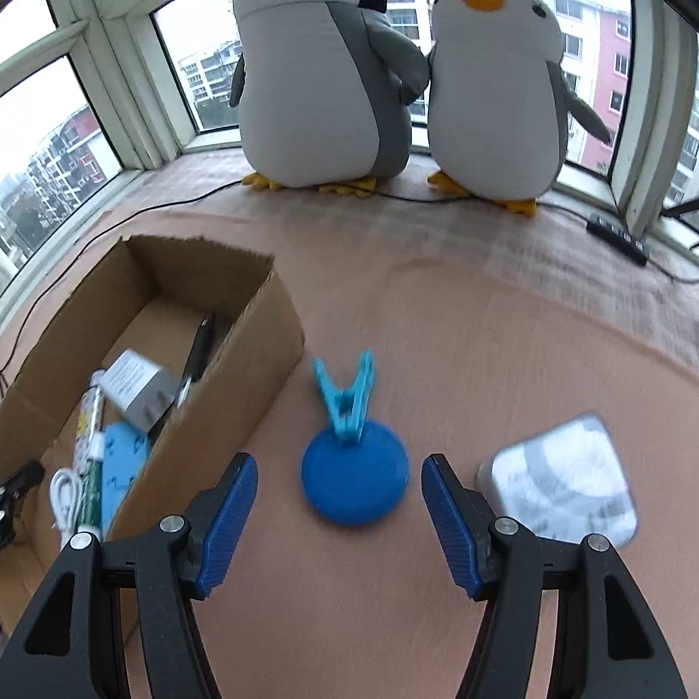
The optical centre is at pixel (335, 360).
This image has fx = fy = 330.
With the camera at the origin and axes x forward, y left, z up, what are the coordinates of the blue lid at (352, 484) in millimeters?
(139, -6, -48)

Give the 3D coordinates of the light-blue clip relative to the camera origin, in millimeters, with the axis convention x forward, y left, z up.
(155, -4, -16)

